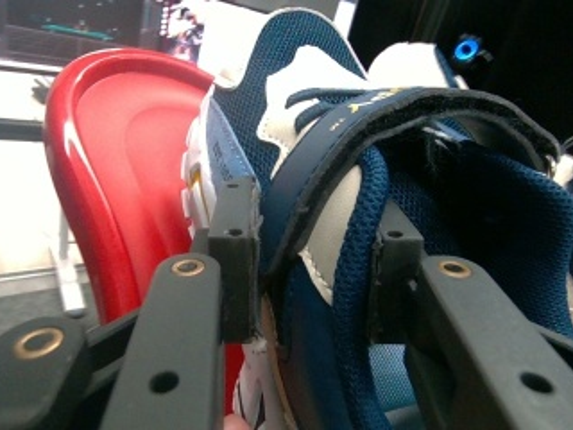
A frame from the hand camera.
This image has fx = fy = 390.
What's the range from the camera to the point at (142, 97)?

Looks like 21.7 centimetres.

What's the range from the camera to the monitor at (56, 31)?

Looks like 122.6 centimetres.

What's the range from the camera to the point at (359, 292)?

Looks like 8.2 centimetres.

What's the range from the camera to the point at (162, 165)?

Looks like 20.5 centimetres.

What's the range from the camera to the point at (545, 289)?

Looks like 9.9 centimetres.

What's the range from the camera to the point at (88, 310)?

Looks like 143.2 centimetres.

